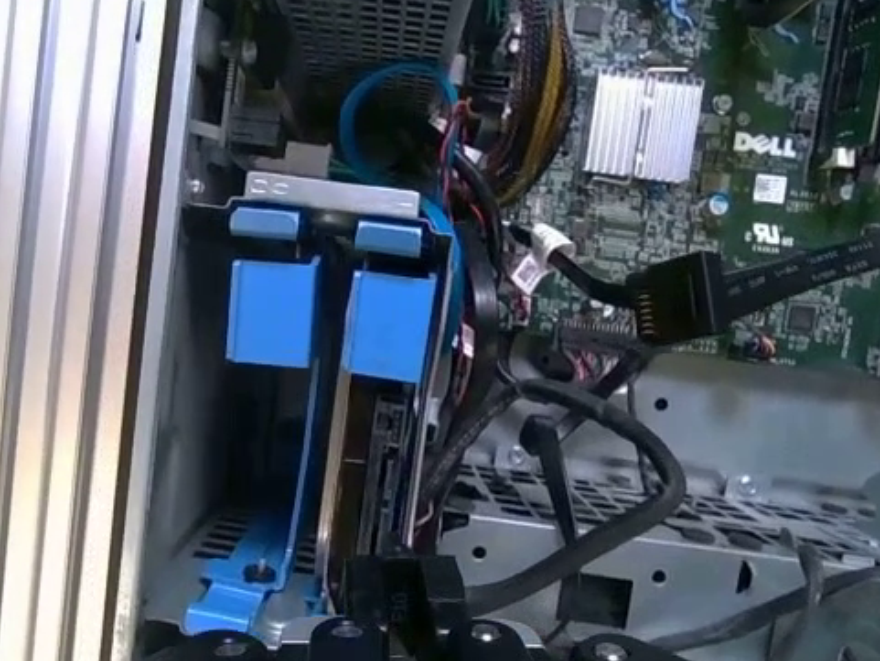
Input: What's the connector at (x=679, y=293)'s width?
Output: around 1.5 cm
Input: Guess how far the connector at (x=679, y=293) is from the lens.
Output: around 11.7 cm
